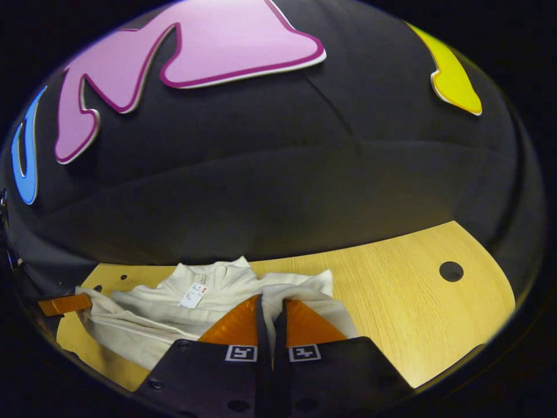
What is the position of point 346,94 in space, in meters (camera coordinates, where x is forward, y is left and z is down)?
(0.145, -0.070, -0.130)

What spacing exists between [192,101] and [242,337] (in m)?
0.209

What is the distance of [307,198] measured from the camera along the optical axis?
0.768ft

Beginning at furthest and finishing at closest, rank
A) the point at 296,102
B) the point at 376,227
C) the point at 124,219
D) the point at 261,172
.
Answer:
the point at 376,227
the point at 124,219
the point at 261,172
the point at 296,102

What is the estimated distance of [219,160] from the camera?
0.184 metres

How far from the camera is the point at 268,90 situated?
5.44 inches

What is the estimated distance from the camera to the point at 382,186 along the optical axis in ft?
0.745

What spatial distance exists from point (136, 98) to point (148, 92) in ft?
0.047

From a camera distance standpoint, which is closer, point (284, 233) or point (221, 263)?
point (284, 233)

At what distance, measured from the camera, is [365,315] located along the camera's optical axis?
19.8cm

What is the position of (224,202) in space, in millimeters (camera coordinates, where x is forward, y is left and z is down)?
(227, 68, -9)

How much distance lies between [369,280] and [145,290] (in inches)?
17.26

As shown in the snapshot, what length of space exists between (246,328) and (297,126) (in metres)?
0.192

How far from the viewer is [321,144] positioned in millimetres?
183

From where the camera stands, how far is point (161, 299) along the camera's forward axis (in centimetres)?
27.5

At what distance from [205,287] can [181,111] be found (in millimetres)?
317

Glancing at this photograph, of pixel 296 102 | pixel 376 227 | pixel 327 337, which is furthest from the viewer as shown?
pixel 376 227

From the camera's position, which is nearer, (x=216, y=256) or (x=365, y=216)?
(x=365, y=216)

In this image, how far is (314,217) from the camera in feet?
0.856

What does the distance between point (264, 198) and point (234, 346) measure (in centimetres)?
18.9

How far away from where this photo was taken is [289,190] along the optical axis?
223 millimetres

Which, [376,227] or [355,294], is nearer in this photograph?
[355,294]

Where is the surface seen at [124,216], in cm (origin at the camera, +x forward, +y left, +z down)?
(22.3, 24.7, 1.1)
